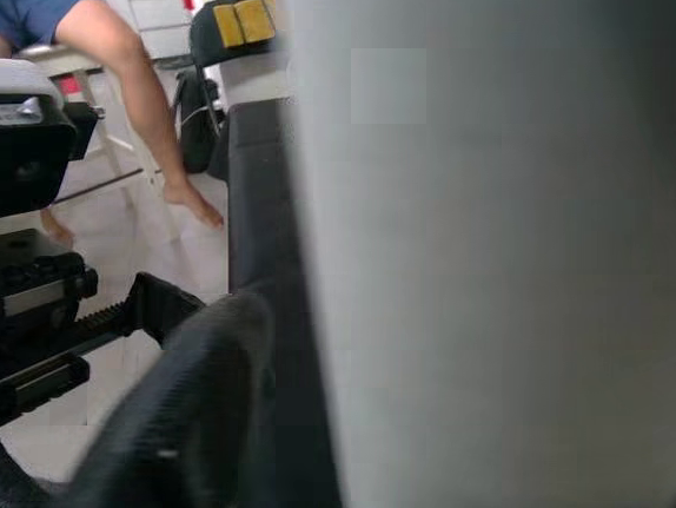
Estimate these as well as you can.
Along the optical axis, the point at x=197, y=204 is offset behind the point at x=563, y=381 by 106.1cm.
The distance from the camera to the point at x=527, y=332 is 6.0cm.
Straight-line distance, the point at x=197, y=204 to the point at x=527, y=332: 112.5cm.
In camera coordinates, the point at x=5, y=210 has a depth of 15.8cm.
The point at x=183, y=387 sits 6.7cm from the camera.
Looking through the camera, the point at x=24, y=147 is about 15.0cm away.
